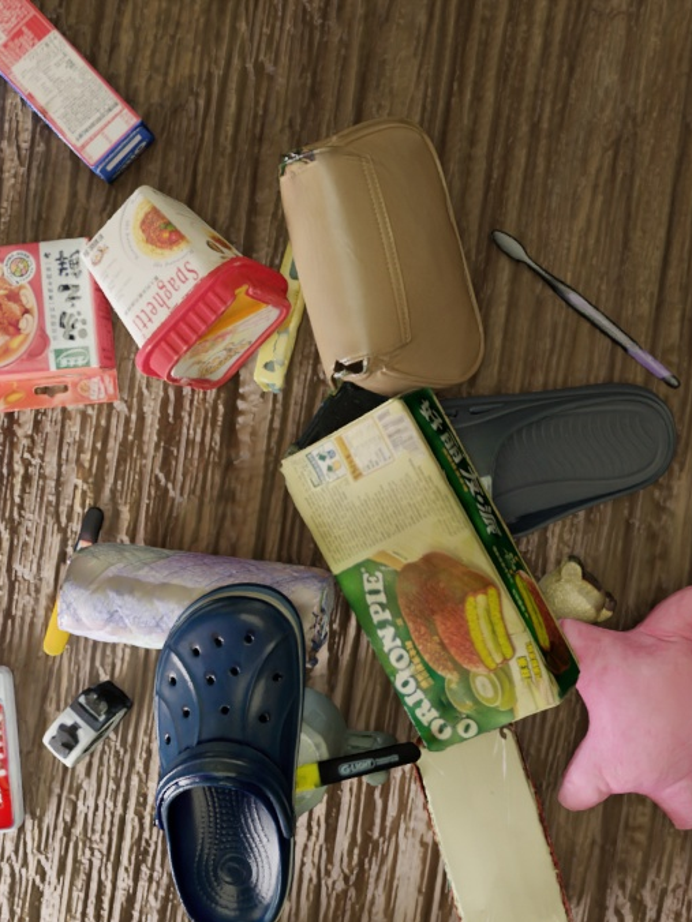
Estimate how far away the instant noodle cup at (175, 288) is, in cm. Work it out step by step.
Opposite edges: (104, 224), (249, 356)
Real size across the line of sight ≈ 14.9 cm
Size in pixels = √((249 − 104)² + (356 − 224)²) = 196 px
Focal length ≈ 1250 px
Depth = focal length × real size ÷ size in pixels = 1250 × 14.9 ÷ 196 = 95.0 cm
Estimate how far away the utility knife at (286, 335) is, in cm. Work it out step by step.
Opposite edges: (292, 246), (256, 384)
Real size across the line of sight ≈ 11.4 cm
Size in pixels = √((292 − 256)² + (384 − 246)²) = 143 px
Depth = focal length × real size ÷ size in pixels = 1250 × 11.4 ÷ 143 = 99.7 cm
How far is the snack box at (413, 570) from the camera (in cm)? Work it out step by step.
Opposite edges: (351, 423), (511, 723)
Real size across the line of sight ≈ 24.3 cm
Size in pixels = √((511 − 351)² + (723 − 423)²) = 340 px
Depth = focal length × real size ÷ size in pixels = 1250 × 24.3 ÷ 340 = 89.3 cm
